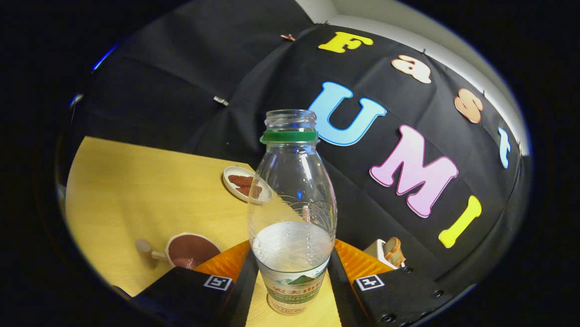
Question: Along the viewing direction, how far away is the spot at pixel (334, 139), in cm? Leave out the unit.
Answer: 66.3

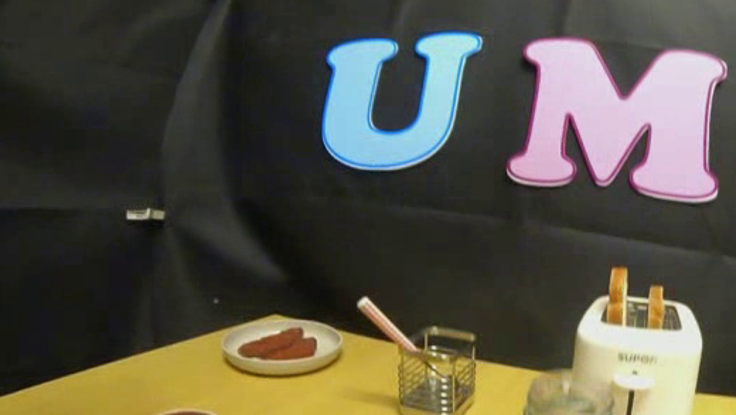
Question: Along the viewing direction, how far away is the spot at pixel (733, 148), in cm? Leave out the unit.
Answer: 56.2

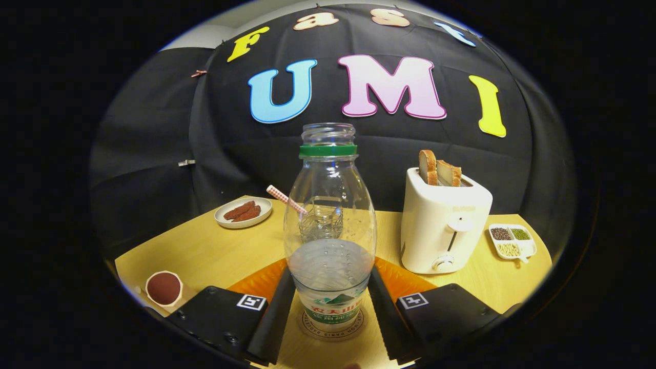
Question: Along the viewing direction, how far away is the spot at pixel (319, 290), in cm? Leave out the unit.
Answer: 9.5

